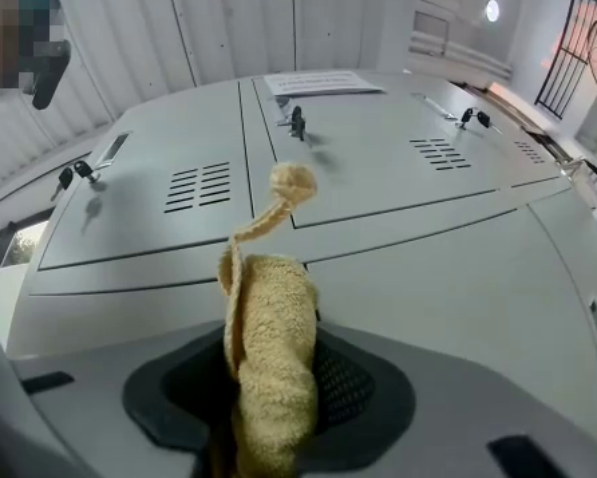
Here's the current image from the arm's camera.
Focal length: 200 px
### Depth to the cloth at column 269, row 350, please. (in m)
0.083 m

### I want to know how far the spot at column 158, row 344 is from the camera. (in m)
0.067 m

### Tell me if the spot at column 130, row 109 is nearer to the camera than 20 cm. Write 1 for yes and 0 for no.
0

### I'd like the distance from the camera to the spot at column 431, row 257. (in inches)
5.7 in

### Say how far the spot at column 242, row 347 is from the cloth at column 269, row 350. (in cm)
1.6 cm

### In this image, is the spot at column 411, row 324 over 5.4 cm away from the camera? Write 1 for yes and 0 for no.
1

